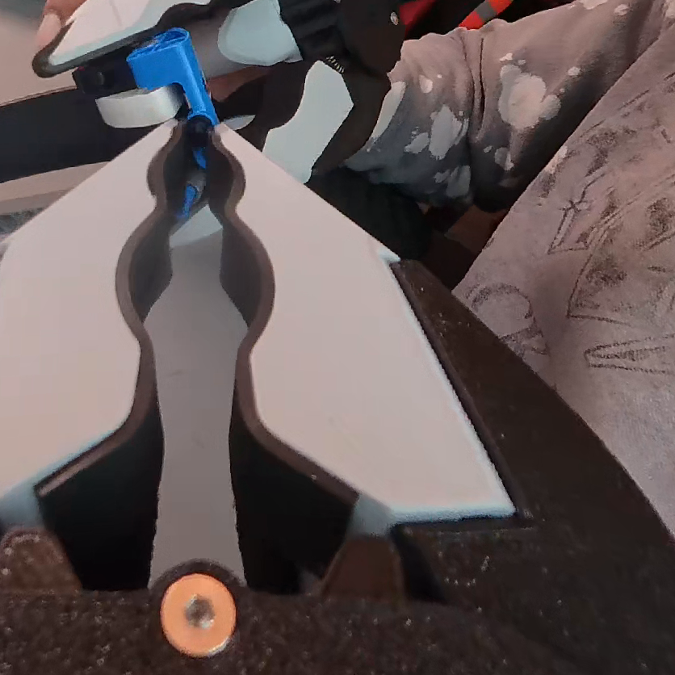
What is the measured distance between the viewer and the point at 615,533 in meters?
0.074

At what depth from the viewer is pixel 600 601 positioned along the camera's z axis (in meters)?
0.069

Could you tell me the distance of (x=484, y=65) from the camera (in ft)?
1.333

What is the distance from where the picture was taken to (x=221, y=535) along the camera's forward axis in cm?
25.1

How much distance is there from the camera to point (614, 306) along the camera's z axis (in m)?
0.289
